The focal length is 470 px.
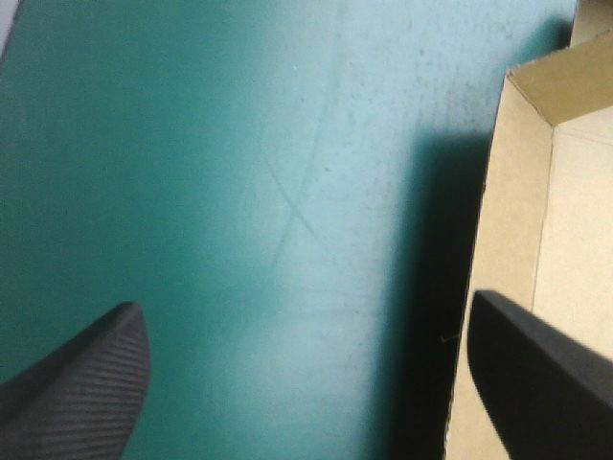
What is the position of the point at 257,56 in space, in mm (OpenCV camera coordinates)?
(-31, -103, 325)

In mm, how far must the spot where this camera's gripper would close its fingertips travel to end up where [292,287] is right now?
190

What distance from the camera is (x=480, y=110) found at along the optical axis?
0.35 metres

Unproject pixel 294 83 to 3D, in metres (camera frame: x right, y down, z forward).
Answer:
(-0.006, -0.085, 0.327)

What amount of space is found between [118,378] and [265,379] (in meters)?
0.21

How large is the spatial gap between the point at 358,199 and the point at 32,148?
0.21 meters

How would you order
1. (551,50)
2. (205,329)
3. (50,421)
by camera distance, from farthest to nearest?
(551,50) > (205,329) > (50,421)

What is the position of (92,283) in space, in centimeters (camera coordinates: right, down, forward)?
(-12.6, 4.6, 28.5)

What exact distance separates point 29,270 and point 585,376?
28.8cm

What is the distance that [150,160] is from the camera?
0.990 feet

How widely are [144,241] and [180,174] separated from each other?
0.157ft

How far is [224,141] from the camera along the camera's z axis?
0.31m

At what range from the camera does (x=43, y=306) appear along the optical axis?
278mm

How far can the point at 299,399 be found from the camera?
0.984 ft

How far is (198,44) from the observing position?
0.32m

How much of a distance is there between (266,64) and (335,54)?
5.0cm

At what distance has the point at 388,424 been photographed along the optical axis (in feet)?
1.01

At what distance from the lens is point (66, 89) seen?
29.8 centimetres

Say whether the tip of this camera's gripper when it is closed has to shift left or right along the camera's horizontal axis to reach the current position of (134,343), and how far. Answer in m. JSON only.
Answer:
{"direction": "left", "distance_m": 0.040}

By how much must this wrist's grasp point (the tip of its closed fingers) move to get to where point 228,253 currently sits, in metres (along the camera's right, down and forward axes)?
(-0.049, -0.001, 0.183)

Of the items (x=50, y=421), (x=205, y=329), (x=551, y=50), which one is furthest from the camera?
(x=551, y=50)

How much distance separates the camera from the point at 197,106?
0.31 metres

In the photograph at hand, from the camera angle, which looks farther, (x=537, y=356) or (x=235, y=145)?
(x=235, y=145)

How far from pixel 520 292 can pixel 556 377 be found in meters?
0.27

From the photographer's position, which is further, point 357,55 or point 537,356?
point 357,55

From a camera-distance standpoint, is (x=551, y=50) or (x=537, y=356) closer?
(x=537, y=356)

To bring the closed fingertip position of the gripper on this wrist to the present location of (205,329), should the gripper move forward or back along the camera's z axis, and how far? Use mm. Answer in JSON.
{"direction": "forward", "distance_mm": 174}
